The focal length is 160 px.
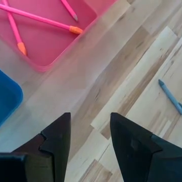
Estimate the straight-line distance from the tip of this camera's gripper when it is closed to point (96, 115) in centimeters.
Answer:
18.6

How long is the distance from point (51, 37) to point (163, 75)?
0.237m

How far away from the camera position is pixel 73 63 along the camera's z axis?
0.294 meters

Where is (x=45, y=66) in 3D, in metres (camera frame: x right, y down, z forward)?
(-0.078, -0.042, 0.278)

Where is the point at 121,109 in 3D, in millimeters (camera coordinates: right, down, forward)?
(56, 35, 311)

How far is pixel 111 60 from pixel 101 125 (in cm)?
12.6

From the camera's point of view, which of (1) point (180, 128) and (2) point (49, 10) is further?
(1) point (180, 128)

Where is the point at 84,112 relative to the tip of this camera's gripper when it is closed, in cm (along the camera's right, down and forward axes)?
(-1.4, 1.8, 17.8)

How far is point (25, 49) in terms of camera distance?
0.871ft

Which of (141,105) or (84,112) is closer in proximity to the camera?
(84,112)

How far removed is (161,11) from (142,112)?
231mm

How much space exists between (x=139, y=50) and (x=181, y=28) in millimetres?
129

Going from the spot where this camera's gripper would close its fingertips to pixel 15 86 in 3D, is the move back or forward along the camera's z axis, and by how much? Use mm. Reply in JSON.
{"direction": "forward", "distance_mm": 93}

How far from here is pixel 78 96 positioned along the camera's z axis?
0.288 meters

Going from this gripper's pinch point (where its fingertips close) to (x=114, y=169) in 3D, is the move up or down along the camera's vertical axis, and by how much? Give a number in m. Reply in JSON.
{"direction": "down", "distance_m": 0.118}

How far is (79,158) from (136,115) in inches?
5.20

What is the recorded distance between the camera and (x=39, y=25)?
28.4cm

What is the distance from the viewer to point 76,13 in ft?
1.013

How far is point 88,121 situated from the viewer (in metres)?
0.288

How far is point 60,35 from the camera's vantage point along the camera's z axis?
0.293m

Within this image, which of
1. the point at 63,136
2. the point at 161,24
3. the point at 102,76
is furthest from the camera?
the point at 161,24

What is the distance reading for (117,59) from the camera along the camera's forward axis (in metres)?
0.323

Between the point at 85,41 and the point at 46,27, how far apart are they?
74mm

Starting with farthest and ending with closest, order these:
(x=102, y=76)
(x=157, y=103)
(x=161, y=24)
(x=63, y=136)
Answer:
(x=161, y=24) → (x=157, y=103) → (x=102, y=76) → (x=63, y=136)

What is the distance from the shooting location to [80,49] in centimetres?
30.2

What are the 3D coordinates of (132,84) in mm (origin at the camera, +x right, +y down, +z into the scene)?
(80, -13, 326)

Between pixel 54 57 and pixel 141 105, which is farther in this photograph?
pixel 141 105
